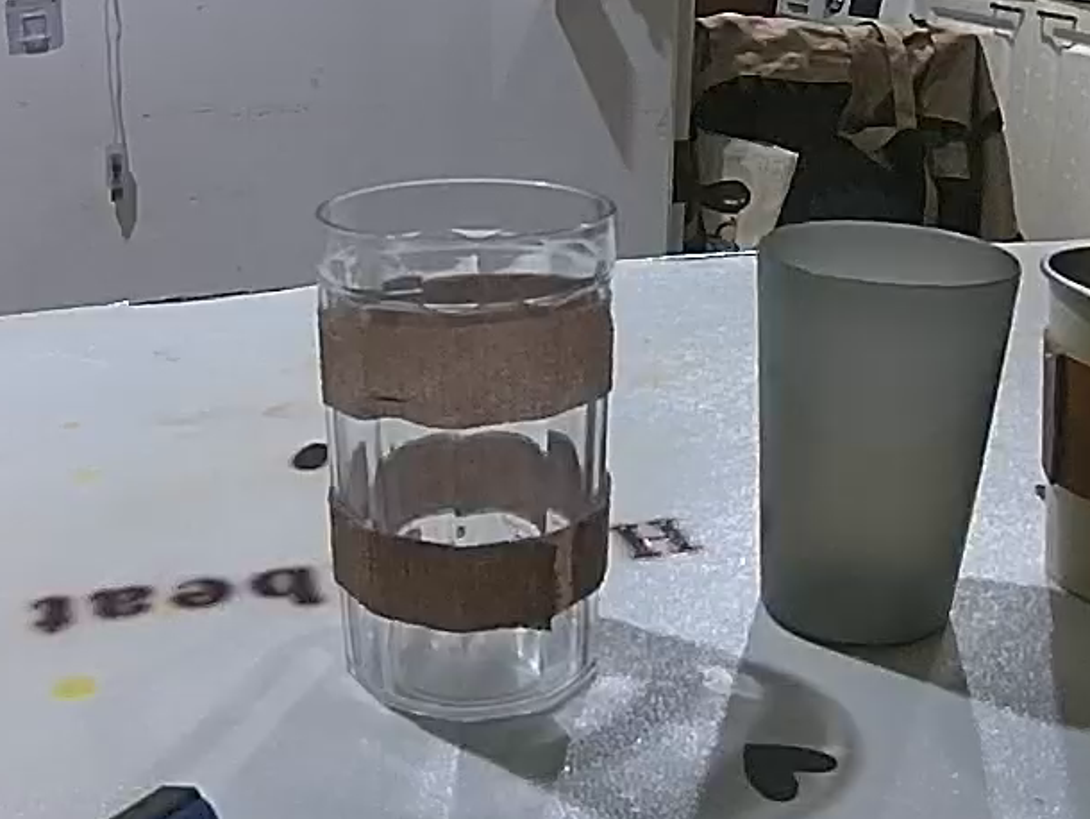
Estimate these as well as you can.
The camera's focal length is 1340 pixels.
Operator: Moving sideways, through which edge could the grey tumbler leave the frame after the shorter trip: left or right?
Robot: Right.
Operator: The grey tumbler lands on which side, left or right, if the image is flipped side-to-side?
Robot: Left.
